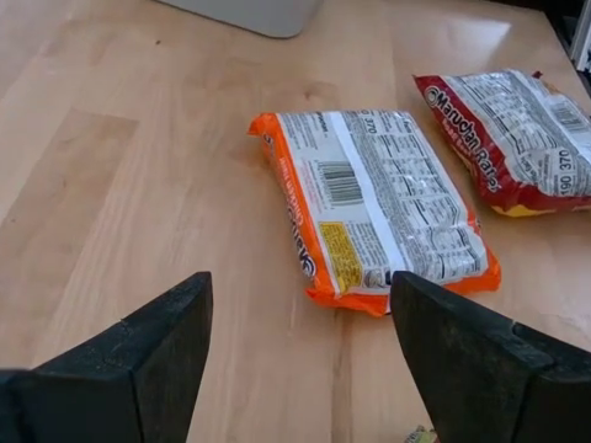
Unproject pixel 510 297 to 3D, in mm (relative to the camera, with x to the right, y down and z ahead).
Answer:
(124, 44, 239)

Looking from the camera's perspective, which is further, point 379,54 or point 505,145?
point 379,54

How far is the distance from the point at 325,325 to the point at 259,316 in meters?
0.035

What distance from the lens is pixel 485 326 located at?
73 mm

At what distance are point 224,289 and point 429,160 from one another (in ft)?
0.467

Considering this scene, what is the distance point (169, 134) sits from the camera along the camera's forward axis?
10.28 inches

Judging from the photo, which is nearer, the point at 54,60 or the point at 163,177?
the point at 163,177

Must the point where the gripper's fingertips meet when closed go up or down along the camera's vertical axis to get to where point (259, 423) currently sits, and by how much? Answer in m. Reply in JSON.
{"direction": "down", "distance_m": 0.070}

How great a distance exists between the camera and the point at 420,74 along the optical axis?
1.153 feet

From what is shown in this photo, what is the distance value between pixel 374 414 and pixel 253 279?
0.088 meters

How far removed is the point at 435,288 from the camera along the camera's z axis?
93 millimetres

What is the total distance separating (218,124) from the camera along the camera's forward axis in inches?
10.81

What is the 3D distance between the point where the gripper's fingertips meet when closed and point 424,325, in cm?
3.4

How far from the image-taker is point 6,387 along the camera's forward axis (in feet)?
0.107

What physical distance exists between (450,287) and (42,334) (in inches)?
7.96

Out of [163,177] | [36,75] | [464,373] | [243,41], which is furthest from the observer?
[243,41]

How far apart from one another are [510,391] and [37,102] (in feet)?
0.994

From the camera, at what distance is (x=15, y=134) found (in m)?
0.239

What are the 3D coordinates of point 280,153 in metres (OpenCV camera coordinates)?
(-0.009, -0.039, 0.228)

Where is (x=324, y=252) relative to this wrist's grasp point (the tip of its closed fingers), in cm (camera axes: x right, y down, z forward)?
(1.1, -0.5, 8.4)

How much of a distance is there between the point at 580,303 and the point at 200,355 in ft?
0.807

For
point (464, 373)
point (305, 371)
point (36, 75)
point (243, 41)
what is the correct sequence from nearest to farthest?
point (464, 373) → point (305, 371) → point (36, 75) → point (243, 41)

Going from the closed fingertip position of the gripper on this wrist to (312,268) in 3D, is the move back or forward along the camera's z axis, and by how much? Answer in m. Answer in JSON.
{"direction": "forward", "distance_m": 0.083}

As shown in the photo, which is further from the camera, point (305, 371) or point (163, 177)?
point (163, 177)

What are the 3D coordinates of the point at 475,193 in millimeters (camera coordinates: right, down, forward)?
(123, -19, 281)

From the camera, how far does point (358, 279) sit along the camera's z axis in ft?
0.630

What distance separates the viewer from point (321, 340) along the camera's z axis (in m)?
0.202
